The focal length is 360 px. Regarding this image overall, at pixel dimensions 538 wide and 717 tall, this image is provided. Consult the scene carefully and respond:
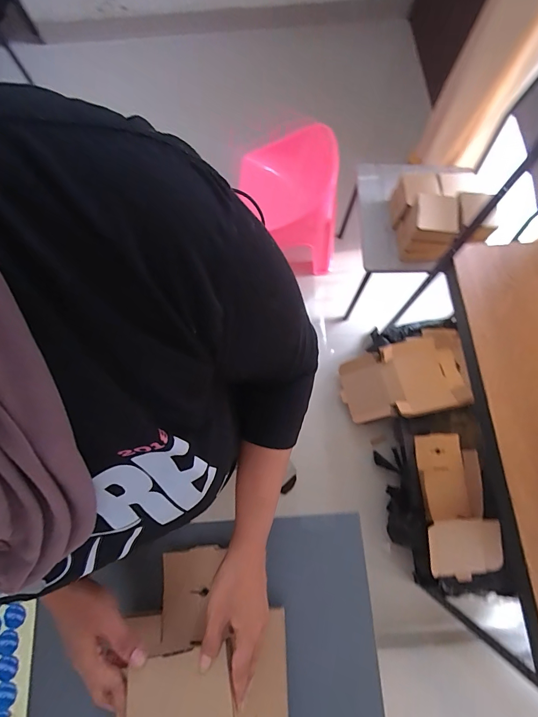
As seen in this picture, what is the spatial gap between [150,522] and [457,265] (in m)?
0.836

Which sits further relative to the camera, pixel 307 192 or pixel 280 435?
pixel 307 192

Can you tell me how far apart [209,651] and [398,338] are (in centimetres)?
116.0

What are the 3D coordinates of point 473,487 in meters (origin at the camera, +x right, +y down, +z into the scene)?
(0.652, 0.411, 1.159)

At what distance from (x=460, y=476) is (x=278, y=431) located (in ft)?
3.389

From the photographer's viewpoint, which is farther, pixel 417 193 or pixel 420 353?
pixel 420 353

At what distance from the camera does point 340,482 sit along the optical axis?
1305 millimetres

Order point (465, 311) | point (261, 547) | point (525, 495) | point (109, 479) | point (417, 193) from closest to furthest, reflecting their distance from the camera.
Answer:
point (109, 479) < point (261, 547) < point (525, 495) < point (465, 311) < point (417, 193)

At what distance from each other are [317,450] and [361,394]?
0.268 metres

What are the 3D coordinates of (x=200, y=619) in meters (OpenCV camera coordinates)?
(-0.089, 0.337, 0.470)

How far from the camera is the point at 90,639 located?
377 mm

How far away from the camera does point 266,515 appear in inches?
15.14

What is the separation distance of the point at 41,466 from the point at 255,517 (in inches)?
9.86

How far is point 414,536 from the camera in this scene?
3.669 feet

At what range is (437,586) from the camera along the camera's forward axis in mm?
1072

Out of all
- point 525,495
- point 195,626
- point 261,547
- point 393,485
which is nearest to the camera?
point 261,547

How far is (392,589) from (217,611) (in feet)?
3.718

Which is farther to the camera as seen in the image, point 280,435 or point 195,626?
point 195,626

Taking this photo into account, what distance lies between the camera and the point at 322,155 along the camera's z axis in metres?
1.190

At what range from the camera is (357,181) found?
1191mm

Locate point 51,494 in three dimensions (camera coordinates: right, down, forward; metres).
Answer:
(-0.121, 0.076, 0.203)

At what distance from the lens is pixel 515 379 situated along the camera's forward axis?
2.510 ft

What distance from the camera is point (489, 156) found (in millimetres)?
1061
